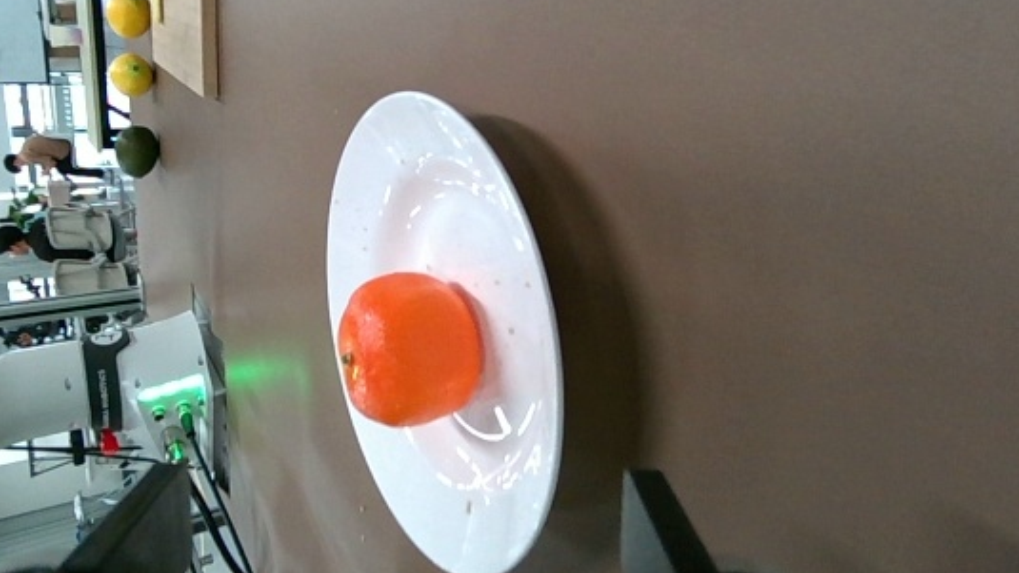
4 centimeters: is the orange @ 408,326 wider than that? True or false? True.
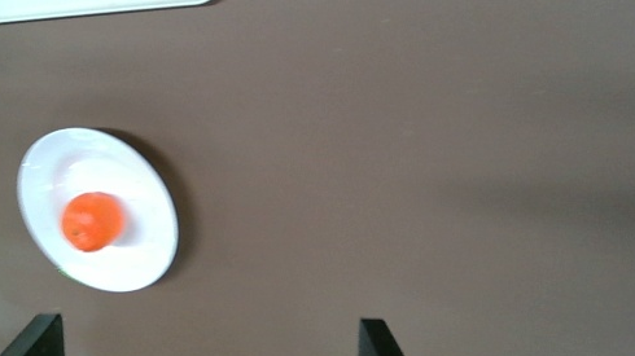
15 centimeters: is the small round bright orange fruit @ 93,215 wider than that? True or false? False.
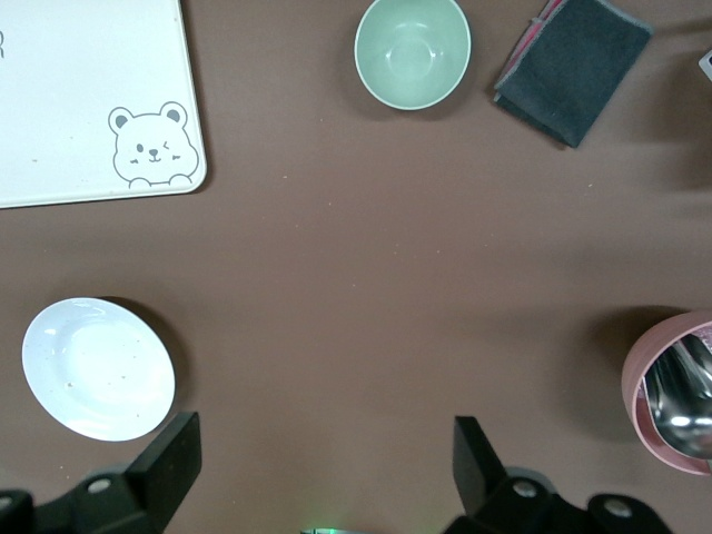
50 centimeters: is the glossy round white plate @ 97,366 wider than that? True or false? False.
